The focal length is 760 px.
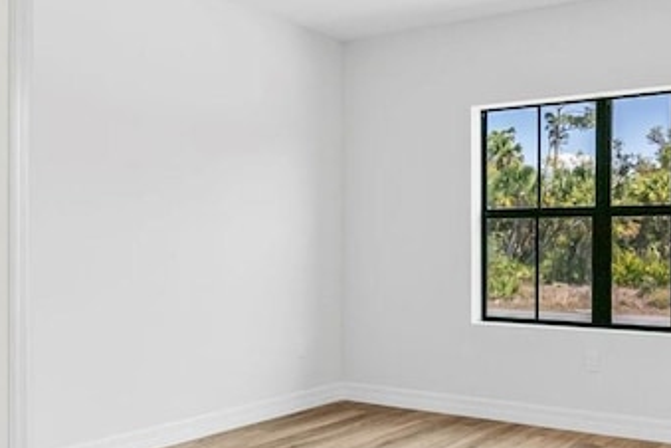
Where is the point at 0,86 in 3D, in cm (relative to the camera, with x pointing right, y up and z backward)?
(-71, 29, -178)

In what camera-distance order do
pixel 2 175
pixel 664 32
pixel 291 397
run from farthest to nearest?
pixel 291 397, pixel 664 32, pixel 2 175

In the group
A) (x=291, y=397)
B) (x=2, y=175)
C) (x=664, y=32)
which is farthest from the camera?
(x=291, y=397)

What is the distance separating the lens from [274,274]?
5.05 meters

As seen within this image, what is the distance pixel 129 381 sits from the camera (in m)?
4.22

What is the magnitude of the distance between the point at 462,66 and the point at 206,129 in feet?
5.51

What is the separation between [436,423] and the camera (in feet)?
15.6

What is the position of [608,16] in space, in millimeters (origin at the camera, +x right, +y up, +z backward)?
(1606, 1222, -4348)

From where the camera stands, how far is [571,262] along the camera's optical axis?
15.2 ft

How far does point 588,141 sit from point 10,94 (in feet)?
11.9

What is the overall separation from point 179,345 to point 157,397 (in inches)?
11.9

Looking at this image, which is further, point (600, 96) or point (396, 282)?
point (396, 282)

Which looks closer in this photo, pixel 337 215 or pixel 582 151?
pixel 582 151

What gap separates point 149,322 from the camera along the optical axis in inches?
171

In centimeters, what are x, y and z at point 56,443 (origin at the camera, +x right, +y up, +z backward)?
(-132, -105, -389)

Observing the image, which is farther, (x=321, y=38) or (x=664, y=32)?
(x=321, y=38)

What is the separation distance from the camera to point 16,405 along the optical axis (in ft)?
5.82

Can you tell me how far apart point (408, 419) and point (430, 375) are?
37 centimetres

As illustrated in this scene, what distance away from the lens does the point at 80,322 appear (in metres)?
4.02

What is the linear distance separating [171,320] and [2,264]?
2709mm

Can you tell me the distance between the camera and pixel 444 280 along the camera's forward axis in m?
5.04

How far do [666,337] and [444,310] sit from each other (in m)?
1.48

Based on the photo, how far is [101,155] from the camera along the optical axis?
4.14 metres
